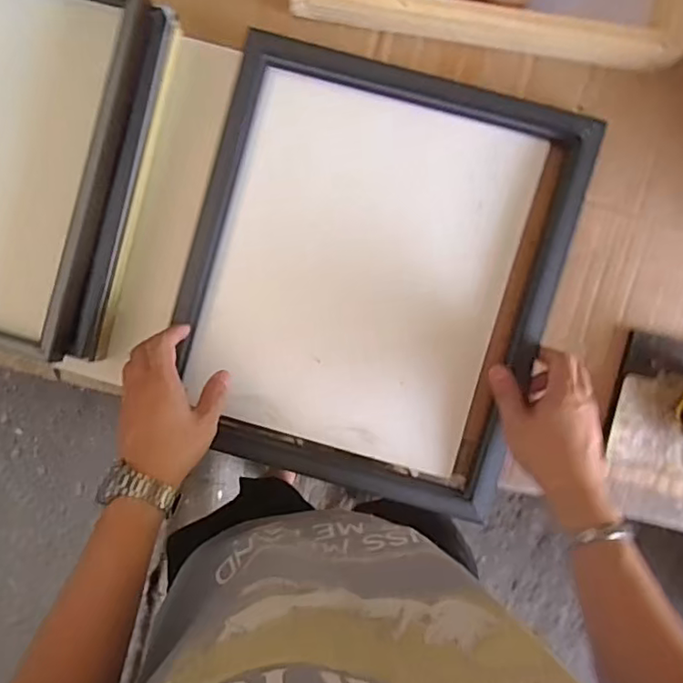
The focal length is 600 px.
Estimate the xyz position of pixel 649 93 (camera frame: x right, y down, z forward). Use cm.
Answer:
(28.9, -23.6, 61.3)

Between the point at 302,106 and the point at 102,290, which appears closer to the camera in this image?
the point at 102,290

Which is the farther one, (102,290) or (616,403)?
(616,403)

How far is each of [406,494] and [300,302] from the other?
21.5cm

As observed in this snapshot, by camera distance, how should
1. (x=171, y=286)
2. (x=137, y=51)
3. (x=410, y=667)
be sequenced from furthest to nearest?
(x=171, y=286) → (x=137, y=51) → (x=410, y=667)

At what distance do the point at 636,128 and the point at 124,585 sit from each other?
60.7cm

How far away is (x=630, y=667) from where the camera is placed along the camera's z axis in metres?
0.42

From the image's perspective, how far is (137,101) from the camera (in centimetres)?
51.7

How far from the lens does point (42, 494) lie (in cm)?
130.9

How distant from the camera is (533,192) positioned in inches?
23.77

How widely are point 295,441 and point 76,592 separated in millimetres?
259

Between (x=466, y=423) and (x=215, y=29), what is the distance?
458 millimetres

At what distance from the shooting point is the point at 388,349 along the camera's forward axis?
59.6 cm

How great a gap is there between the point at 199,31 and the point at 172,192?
16.0cm

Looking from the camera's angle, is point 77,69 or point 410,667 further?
point 77,69

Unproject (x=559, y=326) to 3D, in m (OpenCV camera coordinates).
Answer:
(0.204, -0.014, 0.596)

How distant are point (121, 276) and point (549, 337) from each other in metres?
0.42

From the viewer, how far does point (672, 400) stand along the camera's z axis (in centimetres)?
60.7

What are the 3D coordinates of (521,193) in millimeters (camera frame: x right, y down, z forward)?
(171, -143, 605)

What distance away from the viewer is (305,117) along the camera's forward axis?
584 millimetres

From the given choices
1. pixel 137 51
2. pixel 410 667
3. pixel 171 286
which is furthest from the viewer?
pixel 171 286

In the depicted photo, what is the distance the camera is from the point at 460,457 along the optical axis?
60.0 cm

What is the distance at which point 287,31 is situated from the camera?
58.3cm
